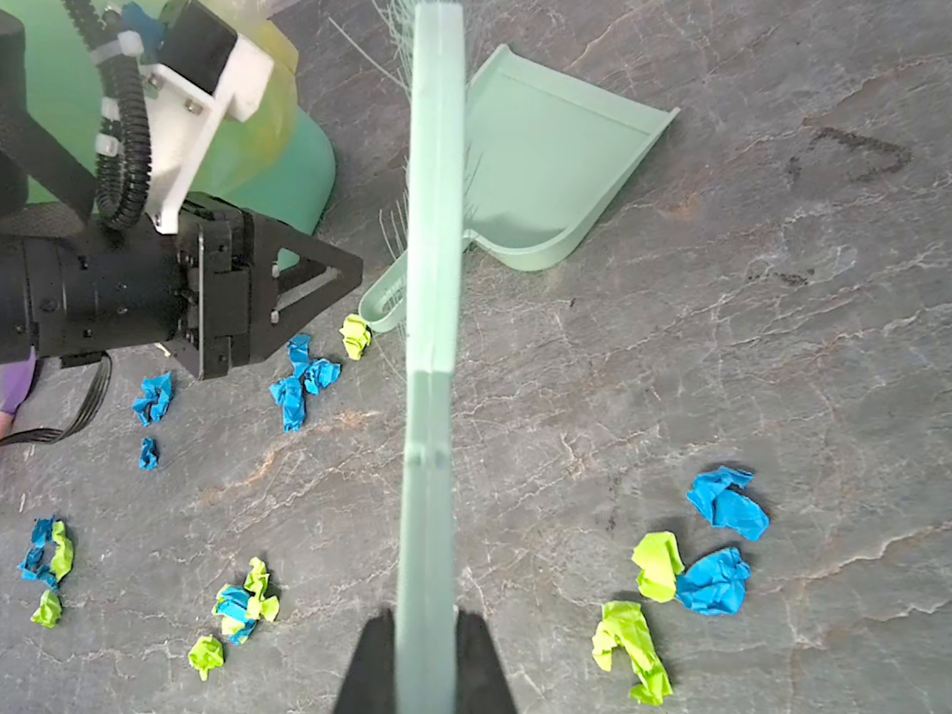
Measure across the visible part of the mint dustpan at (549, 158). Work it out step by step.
Actual size ~ 12.9 cm
Edge pixels: (509, 267), (579, 81)
Size in pixels = sqrt((579 - 509)**2 + (267 - 81)**2) = 199 px
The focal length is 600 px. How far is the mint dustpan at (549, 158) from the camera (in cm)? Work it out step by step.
Depth = focal length * actual size / size in pixels = 600 * 12.9 / 199 = 38.9 cm
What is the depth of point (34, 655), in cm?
51.0
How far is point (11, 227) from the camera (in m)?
0.221
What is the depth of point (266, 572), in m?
0.401
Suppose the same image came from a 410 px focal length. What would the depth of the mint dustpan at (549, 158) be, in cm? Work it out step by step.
Depth = focal length * actual size / size in pixels = 410 * 12.9 / 199 = 26.6 cm
